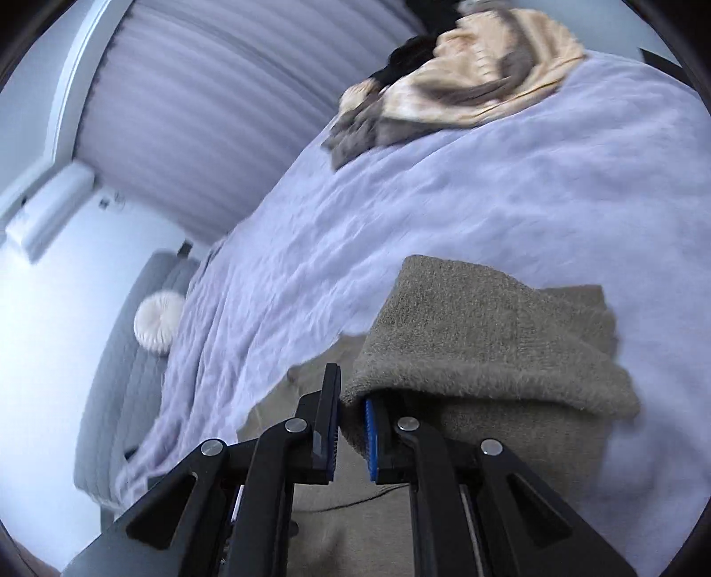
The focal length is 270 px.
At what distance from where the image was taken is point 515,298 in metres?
0.126

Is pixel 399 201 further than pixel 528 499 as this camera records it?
Yes

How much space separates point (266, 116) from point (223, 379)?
1.377 metres

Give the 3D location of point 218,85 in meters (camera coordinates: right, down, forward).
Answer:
(-0.711, -1.200, 1.015)

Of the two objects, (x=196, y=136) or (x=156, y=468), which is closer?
(x=156, y=468)

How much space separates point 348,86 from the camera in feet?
3.646

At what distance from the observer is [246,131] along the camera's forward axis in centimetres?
128.9

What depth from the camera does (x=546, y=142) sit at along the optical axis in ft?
0.618

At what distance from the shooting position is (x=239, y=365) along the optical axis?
2.034ft

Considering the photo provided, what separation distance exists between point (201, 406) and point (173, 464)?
0.261 metres

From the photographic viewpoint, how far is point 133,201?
5.323 feet

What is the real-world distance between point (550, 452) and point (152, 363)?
1539 millimetres

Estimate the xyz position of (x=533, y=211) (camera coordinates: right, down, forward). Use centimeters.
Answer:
(16.8, -8.4, 19.8)

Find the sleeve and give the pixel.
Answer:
(489,346)

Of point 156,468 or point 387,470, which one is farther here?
point 156,468

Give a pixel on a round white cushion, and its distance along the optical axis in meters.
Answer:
[155, 322], 1.155 meters

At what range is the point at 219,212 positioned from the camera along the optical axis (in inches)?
71.55

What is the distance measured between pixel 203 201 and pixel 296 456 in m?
2.127

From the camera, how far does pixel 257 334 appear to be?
21.97 inches
